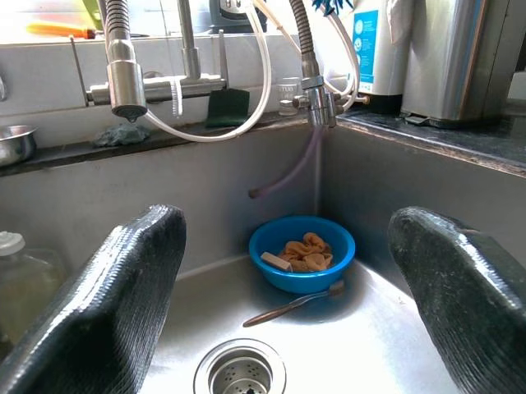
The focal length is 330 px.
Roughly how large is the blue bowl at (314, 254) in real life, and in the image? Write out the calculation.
True span ≈ 15.8 cm
Edge pixels: (250, 254), (353, 254)
Apparent span = 353 − 250 = 103 px
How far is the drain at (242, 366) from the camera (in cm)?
41.2
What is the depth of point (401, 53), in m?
0.474
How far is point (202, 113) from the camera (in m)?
0.506
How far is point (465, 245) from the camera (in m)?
0.069
